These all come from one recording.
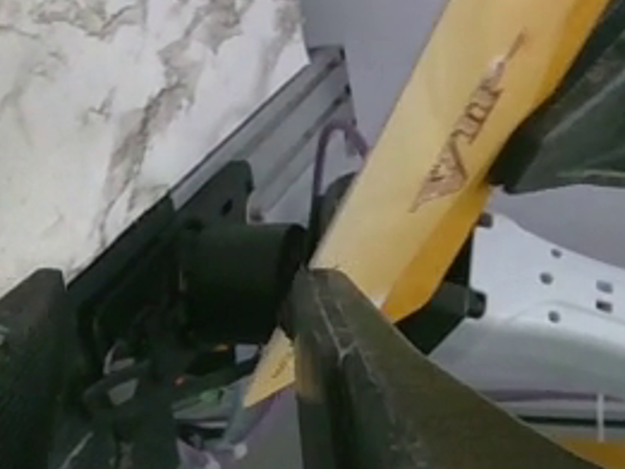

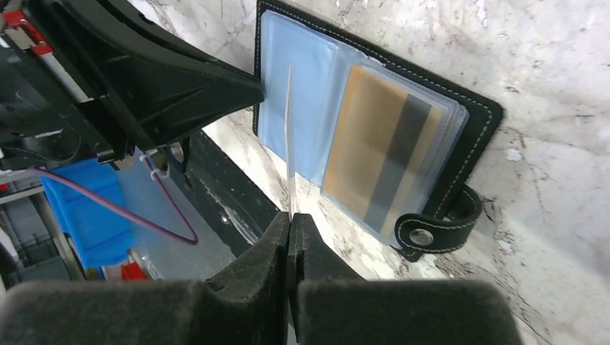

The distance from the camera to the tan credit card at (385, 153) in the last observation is 0.179 m.
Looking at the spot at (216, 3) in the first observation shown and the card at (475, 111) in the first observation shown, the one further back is the spot at (216, 3) in the first observation shown.
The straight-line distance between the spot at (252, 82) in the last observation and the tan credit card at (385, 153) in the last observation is 0.101 m.
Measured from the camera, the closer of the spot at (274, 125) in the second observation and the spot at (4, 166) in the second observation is the spot at (274, 125) in the second observation.
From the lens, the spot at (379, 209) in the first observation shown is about 0.165 m away.
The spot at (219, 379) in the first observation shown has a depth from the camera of 0.561 m.
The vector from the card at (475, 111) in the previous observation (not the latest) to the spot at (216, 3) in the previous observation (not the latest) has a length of 0.467 m.
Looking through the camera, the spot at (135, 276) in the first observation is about 0.491 m away.
